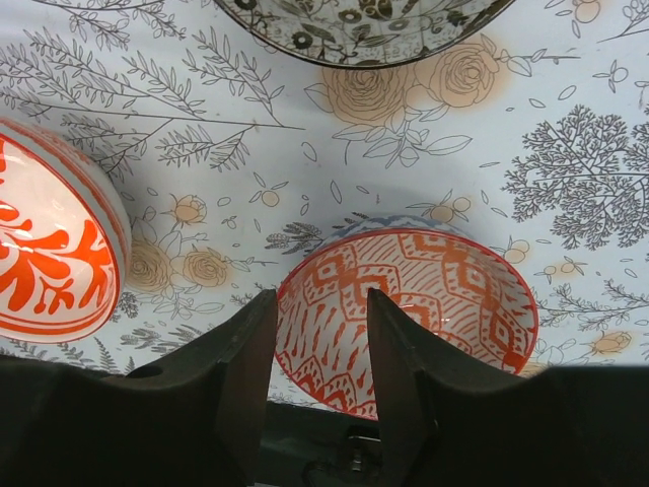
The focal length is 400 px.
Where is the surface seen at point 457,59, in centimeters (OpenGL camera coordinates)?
(5.6, 7.9, -16.6)

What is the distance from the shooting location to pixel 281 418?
31.0 centimetres

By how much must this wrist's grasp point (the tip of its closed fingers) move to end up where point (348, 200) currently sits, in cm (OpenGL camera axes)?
(1.3, 4.4, -5.7)

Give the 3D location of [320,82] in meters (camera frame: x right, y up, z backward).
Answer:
(-0.002, 0.073, -0.177)

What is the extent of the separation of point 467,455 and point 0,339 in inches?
14.10

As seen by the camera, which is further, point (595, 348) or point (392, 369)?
point (595, 348)

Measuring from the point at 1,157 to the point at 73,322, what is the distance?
8.7 cm

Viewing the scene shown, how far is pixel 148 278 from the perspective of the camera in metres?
0.248

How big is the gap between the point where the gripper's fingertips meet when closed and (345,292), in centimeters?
7.4

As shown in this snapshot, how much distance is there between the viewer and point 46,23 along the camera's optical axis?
175 millimetres

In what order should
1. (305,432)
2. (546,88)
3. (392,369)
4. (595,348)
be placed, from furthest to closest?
(305,432)
(595,348)
(546,88)
(392,369)

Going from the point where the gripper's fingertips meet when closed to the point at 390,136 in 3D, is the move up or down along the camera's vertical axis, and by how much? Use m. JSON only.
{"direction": "up", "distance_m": 0.071}

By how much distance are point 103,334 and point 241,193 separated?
0.526 ft

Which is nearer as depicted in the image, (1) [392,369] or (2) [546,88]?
(1) [392,369]

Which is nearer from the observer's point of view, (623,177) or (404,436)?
(404,436)

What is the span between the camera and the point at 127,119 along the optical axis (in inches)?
7.65

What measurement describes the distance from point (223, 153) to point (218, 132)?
1.1 centimetres

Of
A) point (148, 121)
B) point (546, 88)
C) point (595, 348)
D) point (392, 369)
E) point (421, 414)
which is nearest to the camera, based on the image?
point (421, 414)

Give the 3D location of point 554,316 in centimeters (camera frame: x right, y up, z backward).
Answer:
(13.5, -4.0, -23.2)

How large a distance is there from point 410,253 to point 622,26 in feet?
0.414

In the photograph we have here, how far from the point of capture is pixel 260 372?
0.111m

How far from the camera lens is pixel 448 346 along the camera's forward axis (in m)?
0.091

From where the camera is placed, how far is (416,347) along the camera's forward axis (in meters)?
0.090

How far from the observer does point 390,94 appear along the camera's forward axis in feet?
0.580

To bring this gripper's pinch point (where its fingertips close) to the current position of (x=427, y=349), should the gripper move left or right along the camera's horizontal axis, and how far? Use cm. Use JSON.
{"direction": "right", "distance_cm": 2.4}

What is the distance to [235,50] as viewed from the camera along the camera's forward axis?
17.3cm

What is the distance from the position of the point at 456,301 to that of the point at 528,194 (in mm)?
65
